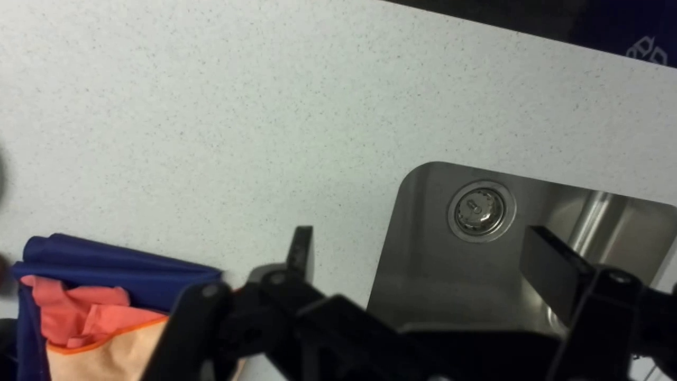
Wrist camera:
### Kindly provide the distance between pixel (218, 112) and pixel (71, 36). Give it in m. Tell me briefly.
Between pixel (218, 112) and pixel (71, 36), the distance is 0.159m.

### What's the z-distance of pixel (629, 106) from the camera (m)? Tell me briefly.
Relative to the camera, pixel (629, 106) sits at a depth of 0.441m.

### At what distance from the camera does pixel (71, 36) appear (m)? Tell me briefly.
The distance between the lens and pixel (71, 36) is 0.393m.

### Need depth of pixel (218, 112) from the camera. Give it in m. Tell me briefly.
Seen from the camera, pixel (218, 112) lies at a depth of 0.426m.

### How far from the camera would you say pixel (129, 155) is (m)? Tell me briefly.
Measured from the camera, pixel (129, 155) is 0.438m away.

